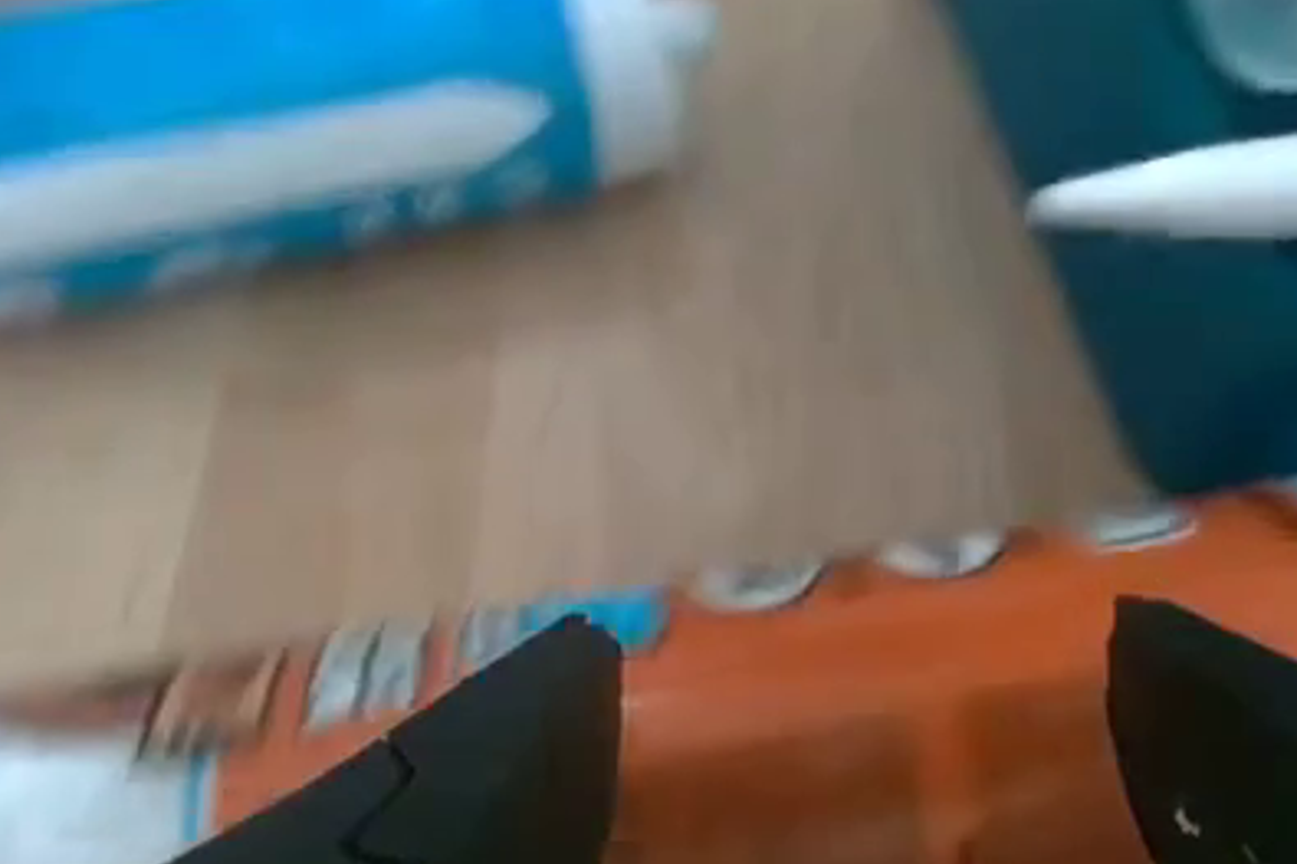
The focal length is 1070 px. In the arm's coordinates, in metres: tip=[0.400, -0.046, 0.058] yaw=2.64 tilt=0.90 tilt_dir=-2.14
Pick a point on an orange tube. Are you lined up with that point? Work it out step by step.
Orange tube: at (815, 714)
Spot straight below the gripper: (829, 689)
Offset right in the image ≈ -0.002 m
Offset up in the image ≈ -0.003 m
Image right, in the arm's axes = (cos(yaw), sin(yaw)) = (cos(2.64), sin(2.64)) = (-0.877, 0.481)
Image up, in the arm's axes = (-sin(yaw), cos(yaw)) = (-0.481, -0.877)
Move = offset right · image right + offset up · image up = -0.002 · (-0.877, 0.481) + (-0.003) · (-0.481, -0.877) = (0.003, 0.002) m
Target = tip + move = (0.400, -0.046) + (0.003, 0.002) = (0.403, -0.044) m
Length of the move = √(0.003² + 0.002²) = 0.004 m
Lined up (within 0.02 m)? 0.004 < 0.02, so yes
